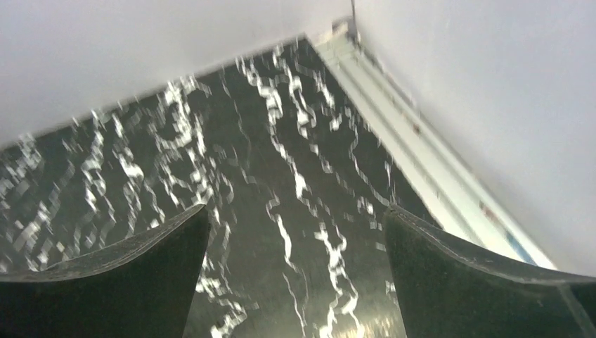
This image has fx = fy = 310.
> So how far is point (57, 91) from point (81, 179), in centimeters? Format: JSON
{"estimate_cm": 16.6}
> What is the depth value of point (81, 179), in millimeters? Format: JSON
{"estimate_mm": 431}
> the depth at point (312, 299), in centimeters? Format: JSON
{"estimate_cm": 27.8}
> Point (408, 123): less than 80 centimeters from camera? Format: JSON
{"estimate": true}
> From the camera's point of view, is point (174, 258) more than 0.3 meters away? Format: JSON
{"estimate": false}
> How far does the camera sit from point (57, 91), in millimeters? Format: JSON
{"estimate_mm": 482}
